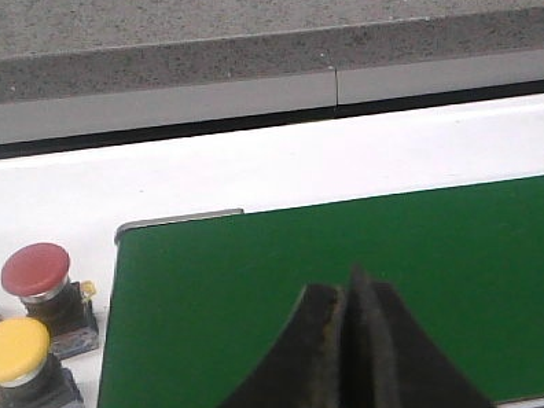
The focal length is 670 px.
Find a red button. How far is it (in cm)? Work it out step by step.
Position in the image: (37, 265)
Opposite edges: (3, 269), (68, 269)
Apparent size = 68 - 3 = 65 px
True size ~ 3.7 cm
Depth = focal length * true size / apparent size = 670 * 3.7 / 65 = 38.1 cm
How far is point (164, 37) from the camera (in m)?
0.531
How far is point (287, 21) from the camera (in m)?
0.544
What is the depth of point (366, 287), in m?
0.111
